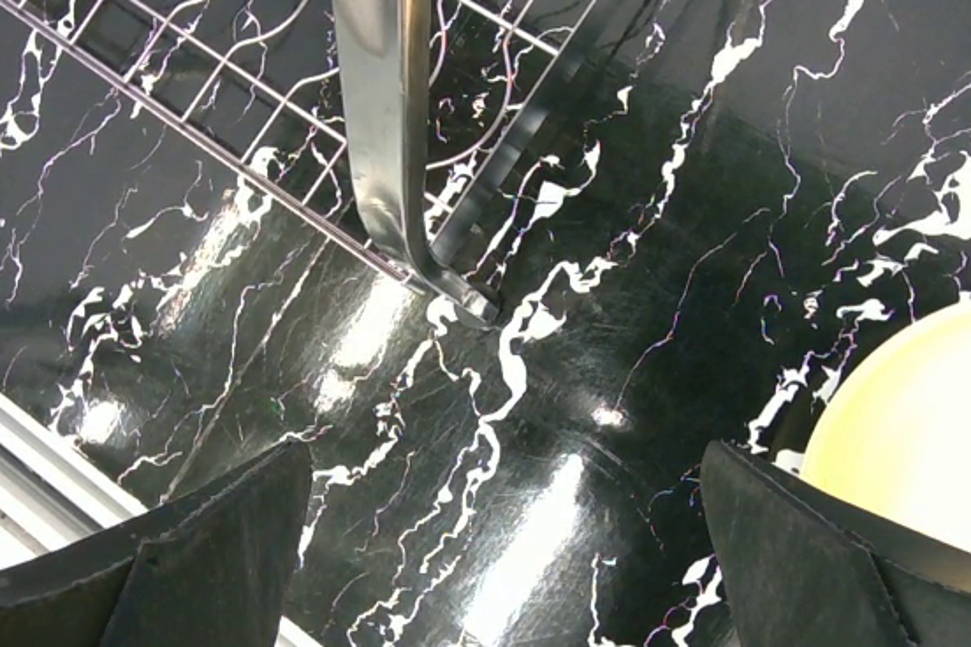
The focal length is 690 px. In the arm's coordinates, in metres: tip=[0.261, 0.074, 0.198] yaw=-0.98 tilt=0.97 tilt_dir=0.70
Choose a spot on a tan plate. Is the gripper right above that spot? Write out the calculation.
Tan plate: at (940, 436)
Spot straight below the gripper: (571, 442)
Gap right in the image: about 0.160 m
Gap up in the image: about 0.001 m
Image right, in the arm's axes = (cos(yaw), sin(yaw)) = (cos(-0.98), sin(-0.98)) = (0.557, -0.830)
Image up, in the arm's axes = (-sin(yaw), cos(yaw)) = (0.830, 0.557)
Move = gap right * image right + gap up * image up = 0.160 * (0.557, -0.830) + 0.001 * (0.830, 0.557) = (0.090, -0.132) m
Target = tip + move = (0.261, 0.074) + (0.090, -0.132) = (0.351, -0.058) m
Length of the move = sqrt(0.090^2 + (-0.132)^2) = 0.160 m
Lined up (within 0.02 m)? 0.160 >= 0.02, so no
